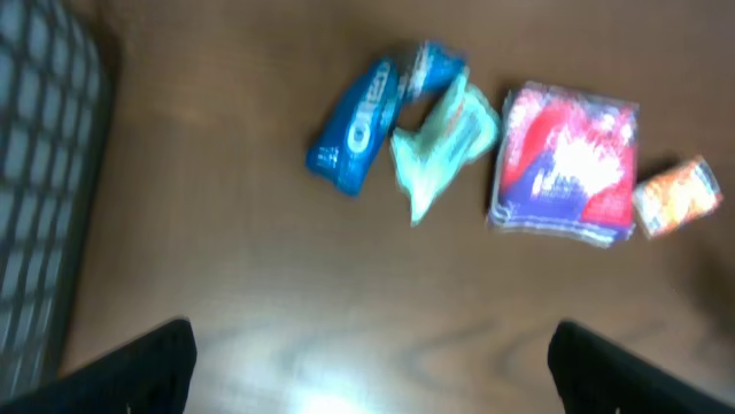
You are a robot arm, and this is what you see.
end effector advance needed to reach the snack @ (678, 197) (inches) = 10.8
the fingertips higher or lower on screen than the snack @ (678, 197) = lower
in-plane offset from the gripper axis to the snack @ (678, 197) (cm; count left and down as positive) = -31.5, 8.5
